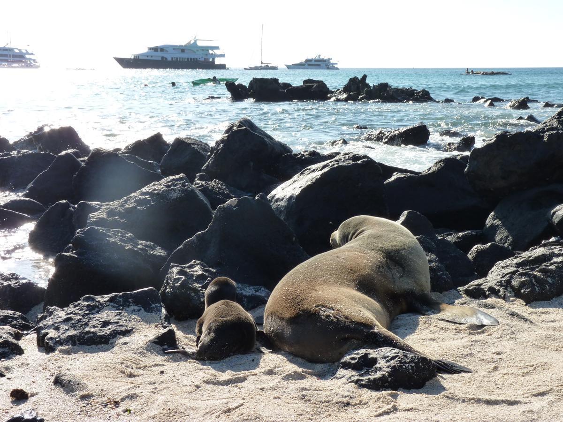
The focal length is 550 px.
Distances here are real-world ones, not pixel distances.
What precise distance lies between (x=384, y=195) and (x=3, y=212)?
6.27 m

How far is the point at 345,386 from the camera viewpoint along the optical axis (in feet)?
10.7

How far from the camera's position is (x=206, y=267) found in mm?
5426

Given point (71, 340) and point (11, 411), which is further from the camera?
point (71, 340)

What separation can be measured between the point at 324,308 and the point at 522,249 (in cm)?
383

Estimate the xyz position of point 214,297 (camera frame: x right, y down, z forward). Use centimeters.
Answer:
(-56, 73, 462)

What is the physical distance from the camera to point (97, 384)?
3391 millimetres

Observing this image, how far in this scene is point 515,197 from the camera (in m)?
7.34

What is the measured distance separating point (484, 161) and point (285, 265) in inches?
139

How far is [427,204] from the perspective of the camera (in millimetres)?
8078

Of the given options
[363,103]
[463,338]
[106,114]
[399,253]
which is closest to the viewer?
[463,338]

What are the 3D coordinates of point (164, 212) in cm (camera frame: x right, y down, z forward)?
(-144, 1, 674)

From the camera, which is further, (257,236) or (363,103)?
(363,103)

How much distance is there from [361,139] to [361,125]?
398 centimetres

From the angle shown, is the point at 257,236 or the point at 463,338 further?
the point at 257,236

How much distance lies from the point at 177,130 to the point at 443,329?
1912 cm

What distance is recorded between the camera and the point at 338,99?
1710 inches

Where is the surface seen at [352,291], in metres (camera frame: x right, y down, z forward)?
(0.57, 0.64, 4.37)

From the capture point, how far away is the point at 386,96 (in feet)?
135

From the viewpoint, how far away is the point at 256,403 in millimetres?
3092

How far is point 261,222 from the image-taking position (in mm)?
5996

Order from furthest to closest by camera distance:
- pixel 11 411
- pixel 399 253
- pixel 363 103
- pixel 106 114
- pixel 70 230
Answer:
pixel 363 103 → pixel 106 114 → pixel 70 230 → pixel 399 253 → pixel 11 411

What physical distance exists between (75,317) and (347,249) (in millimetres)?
2454
